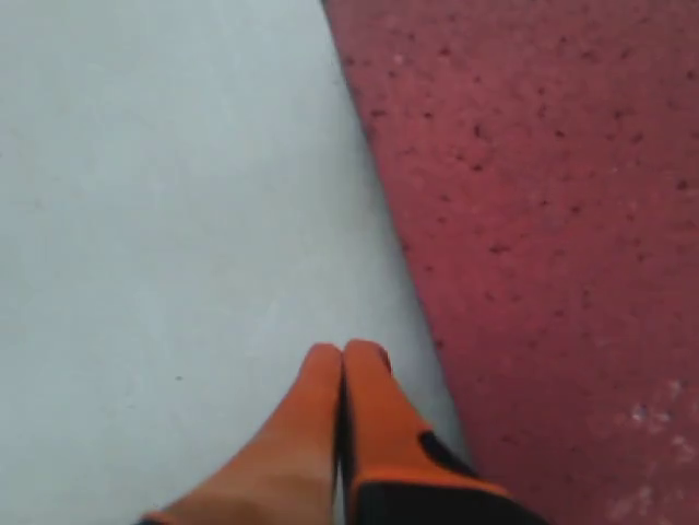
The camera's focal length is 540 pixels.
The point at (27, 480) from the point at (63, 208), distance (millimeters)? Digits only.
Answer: 83
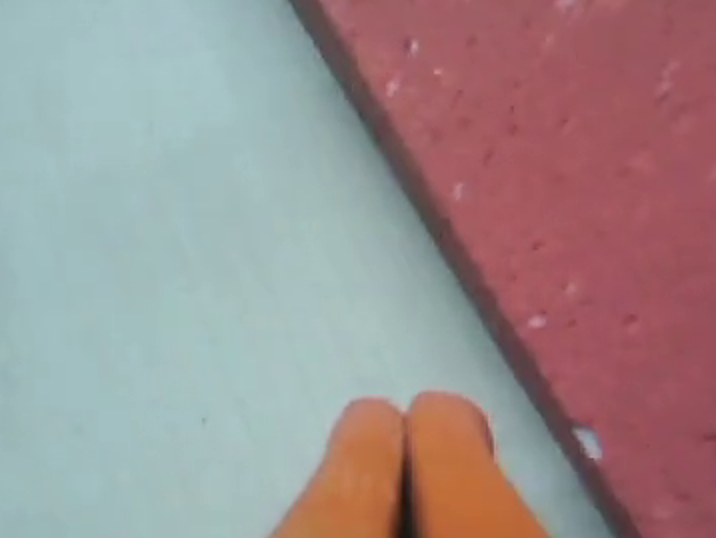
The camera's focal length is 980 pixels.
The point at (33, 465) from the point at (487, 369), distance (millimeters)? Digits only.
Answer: 85
